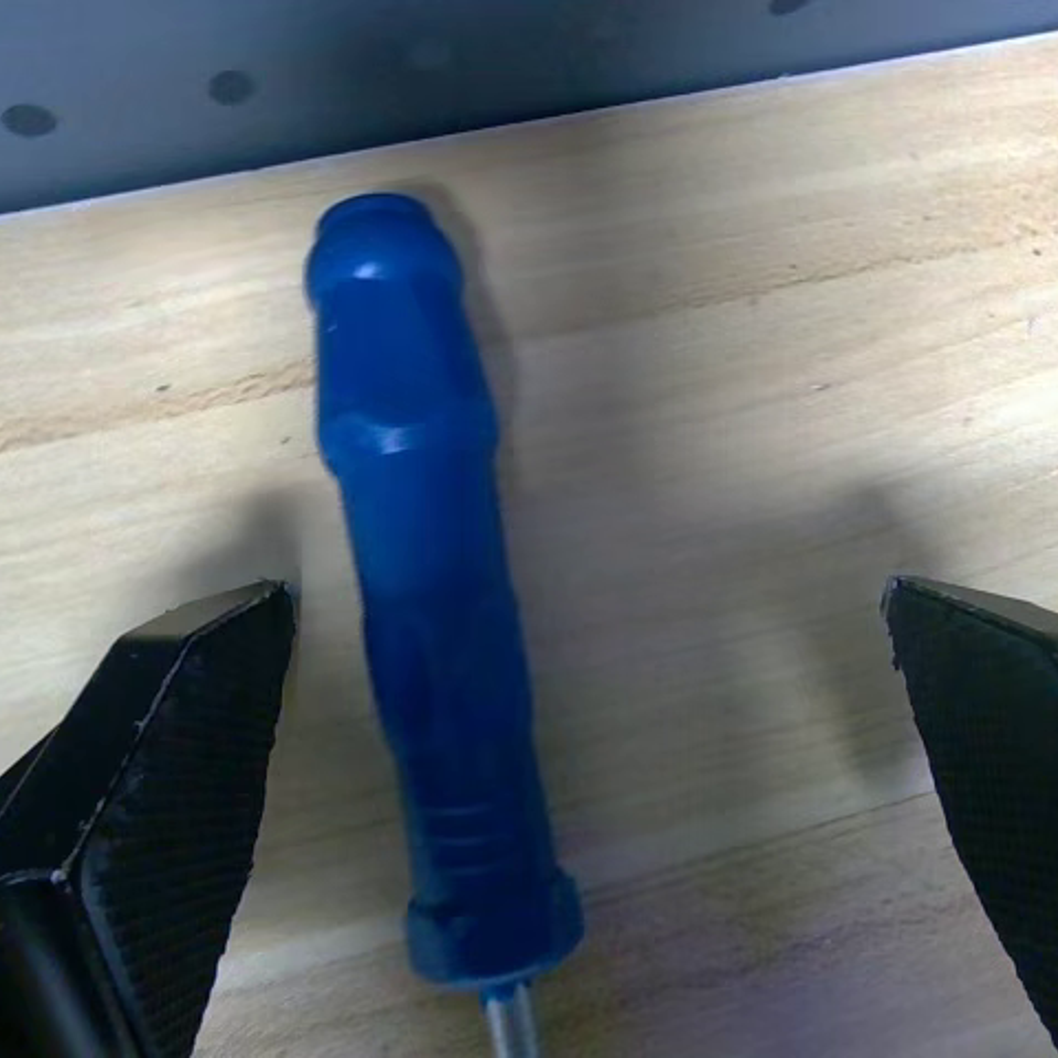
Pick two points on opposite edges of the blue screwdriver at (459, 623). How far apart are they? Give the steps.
Actual size ≈ 1.7 cm
Edges: (365, 640), (517, 613)
Size in pixels = √((517 − 365)² + (640 − 613)²) = 154 px
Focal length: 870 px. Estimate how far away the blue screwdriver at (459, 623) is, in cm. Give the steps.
Depth = focal length × actual size ÷ size in pixels = 870 × 1.7 ÷ 154 = 9.6 cm
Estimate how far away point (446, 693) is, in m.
0.09
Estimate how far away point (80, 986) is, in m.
0.06
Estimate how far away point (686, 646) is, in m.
0.11
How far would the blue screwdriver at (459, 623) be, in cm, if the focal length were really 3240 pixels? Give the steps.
Depth = focal length × actual size ÷ size in pixels = 3240 × 1.7 ÷ 154 = 35.8 cm
